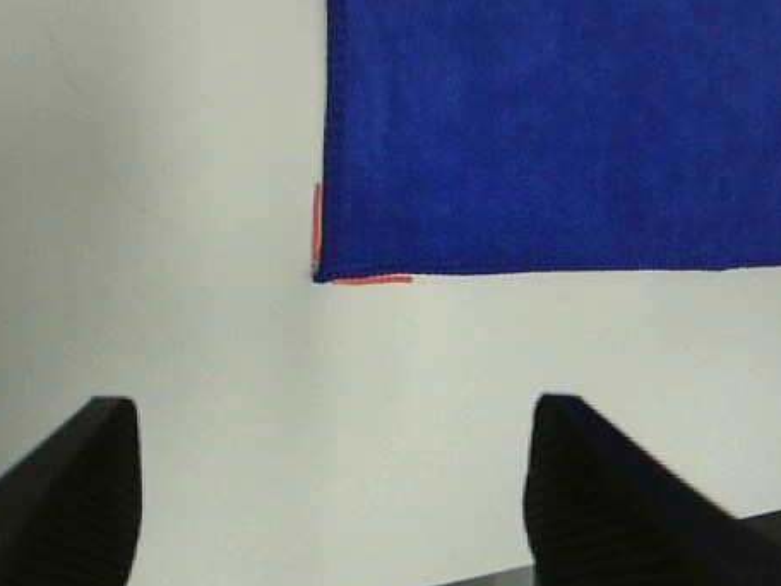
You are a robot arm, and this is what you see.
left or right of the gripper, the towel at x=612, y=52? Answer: Right.
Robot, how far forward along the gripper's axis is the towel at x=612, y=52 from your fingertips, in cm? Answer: ~20.6 cm.
